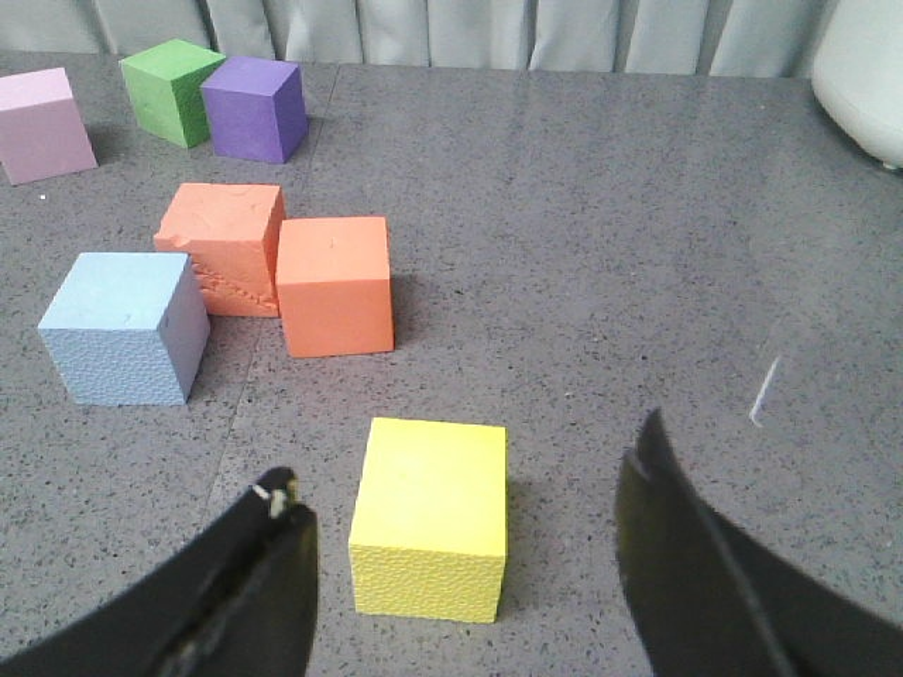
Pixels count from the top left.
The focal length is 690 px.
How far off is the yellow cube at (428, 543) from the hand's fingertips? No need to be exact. approximately 0.16 meters
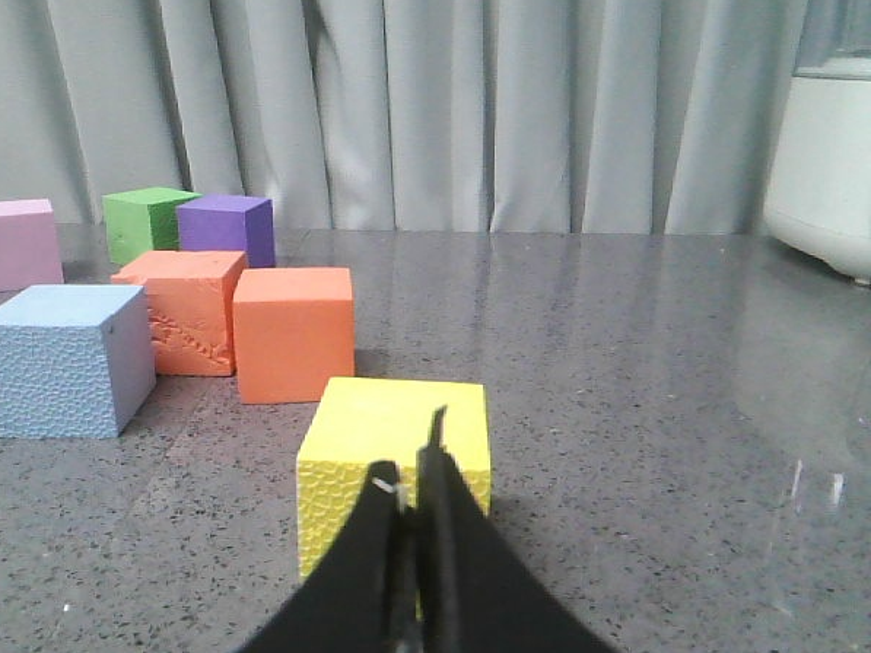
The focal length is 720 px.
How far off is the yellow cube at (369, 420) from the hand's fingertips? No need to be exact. approximately 0.13 meters
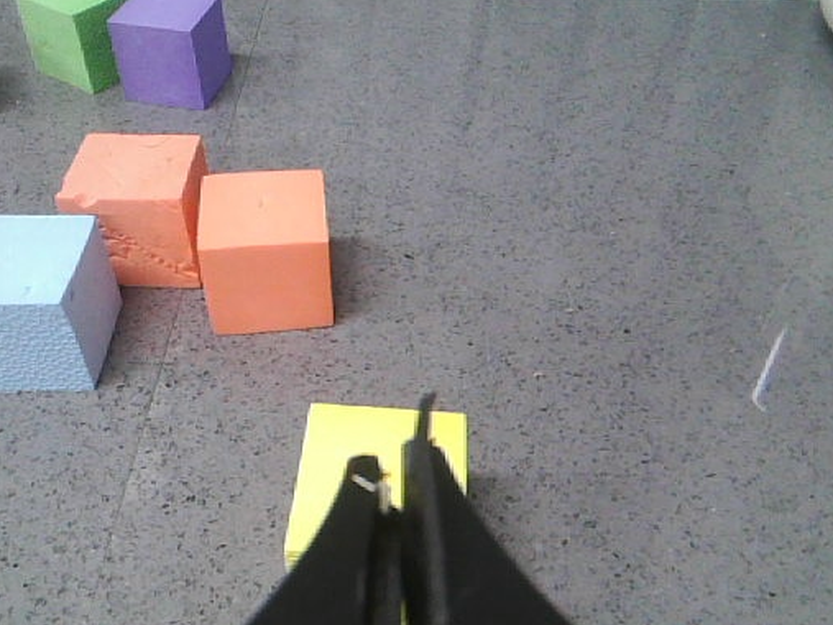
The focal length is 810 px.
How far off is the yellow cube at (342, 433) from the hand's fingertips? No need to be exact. approximately 0.18 meters
